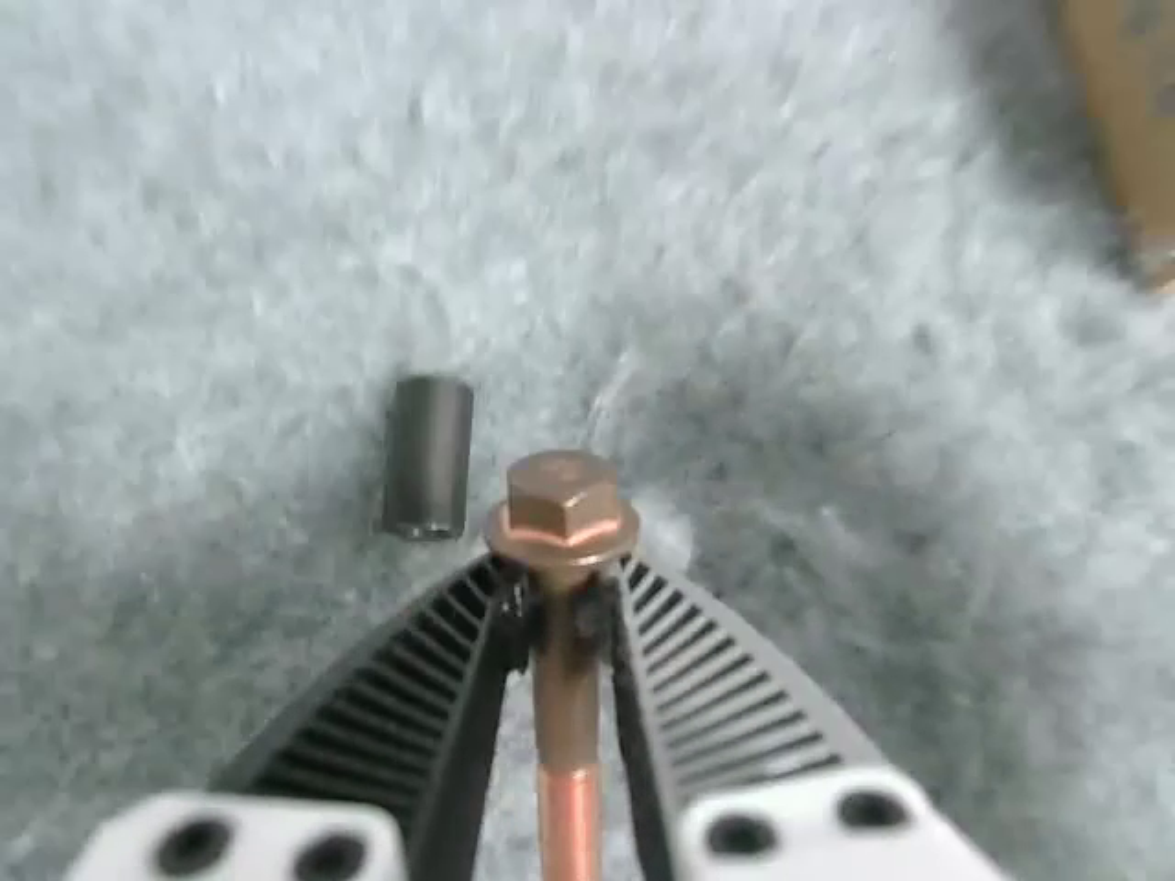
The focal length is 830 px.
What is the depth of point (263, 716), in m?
0.183
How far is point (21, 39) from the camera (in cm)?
24.0
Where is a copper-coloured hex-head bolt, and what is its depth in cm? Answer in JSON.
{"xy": [564, 518], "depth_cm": 11.1}
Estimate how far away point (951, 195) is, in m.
0.235
